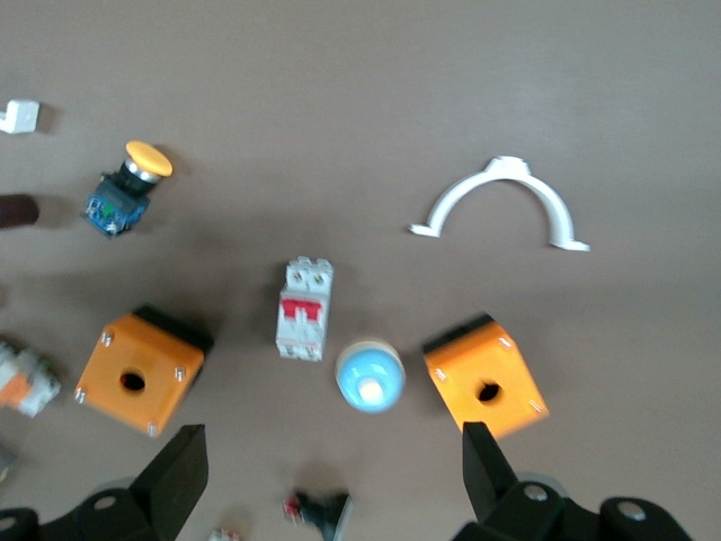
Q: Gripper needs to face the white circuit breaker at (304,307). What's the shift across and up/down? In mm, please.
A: left by 33; up by 12
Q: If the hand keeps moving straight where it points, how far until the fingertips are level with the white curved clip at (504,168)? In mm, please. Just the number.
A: 219
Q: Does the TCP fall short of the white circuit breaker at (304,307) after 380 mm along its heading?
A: no
